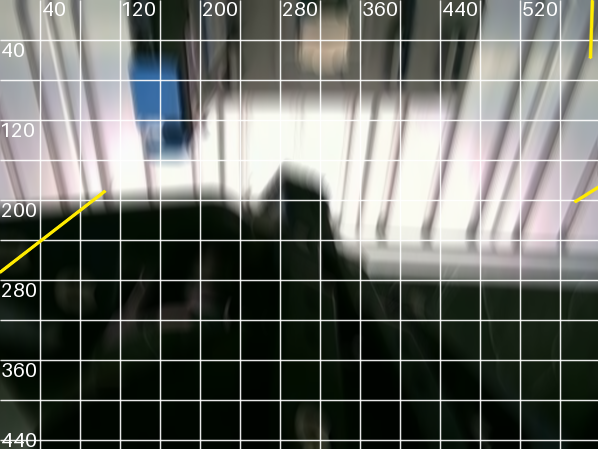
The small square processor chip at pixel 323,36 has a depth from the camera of 31.4 centimeters.
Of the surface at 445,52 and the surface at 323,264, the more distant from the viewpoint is the surface at 445,52.
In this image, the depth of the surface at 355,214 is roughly 40.8 centimeters.
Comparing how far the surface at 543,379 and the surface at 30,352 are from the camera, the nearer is the surface at 30,352.
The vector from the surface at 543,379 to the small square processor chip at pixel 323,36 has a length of 173.5 centimeters.
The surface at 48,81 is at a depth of 34.6 centimeters.
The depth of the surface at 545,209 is 40.8 centimeters.
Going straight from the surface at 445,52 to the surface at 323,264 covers 24.8 centimeters.
